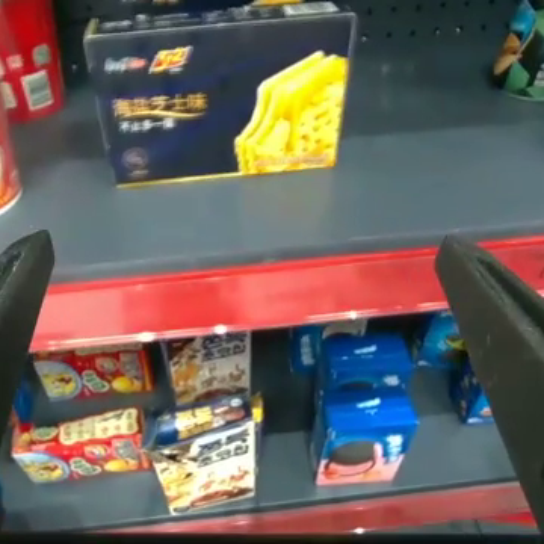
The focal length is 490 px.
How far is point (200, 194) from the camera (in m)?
0.33
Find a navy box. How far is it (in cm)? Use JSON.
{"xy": [221, 82], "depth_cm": 30.1}
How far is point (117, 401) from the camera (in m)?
0.68
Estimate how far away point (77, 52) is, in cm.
46.8
